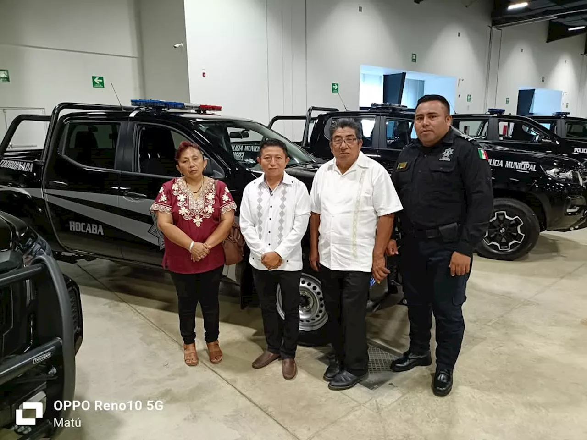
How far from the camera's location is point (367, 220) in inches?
90.9

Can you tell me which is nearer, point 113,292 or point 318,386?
point 318,386

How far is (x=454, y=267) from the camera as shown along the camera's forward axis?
228 cm

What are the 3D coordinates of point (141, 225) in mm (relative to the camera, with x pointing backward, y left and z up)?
(-3443, 1242, -43)

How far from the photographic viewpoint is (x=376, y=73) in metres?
12.6

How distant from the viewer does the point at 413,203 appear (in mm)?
2377

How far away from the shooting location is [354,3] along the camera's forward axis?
34.0 ft

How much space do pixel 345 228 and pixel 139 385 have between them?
64.2 inches

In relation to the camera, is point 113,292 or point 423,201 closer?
point 423,201

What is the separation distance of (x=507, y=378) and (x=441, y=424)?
717 millimetres

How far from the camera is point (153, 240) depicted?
11.2 ft

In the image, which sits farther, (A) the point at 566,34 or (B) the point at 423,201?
(A) the point at 566,34

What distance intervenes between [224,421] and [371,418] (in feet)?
2.62

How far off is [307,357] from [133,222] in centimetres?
178

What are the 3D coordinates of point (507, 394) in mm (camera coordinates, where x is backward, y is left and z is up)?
(-2514, -1279, -1041)

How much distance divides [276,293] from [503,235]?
11.7 ft

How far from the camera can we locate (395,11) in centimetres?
1143

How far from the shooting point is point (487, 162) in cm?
226

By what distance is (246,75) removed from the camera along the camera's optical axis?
8.38 m

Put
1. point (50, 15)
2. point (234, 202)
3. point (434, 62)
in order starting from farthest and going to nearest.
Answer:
1. point (434, 62)
2. point (50, 15)
3. point (234, 202)

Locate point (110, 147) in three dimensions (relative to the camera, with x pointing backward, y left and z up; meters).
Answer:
(-3.71, 1.61, 0.64)

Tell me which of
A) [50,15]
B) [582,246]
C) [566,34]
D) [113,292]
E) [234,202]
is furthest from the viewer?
[566,34]

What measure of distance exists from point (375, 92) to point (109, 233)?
38.8 ft
